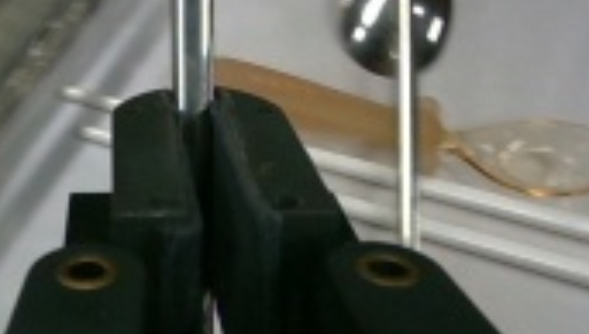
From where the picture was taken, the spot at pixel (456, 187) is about 0.251 meters away.
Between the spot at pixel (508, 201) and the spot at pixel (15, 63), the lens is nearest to the spot at pixel (15, 63).
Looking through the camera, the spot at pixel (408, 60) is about 0.256 meters away.
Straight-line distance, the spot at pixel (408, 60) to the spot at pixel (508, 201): 0.053 meters.
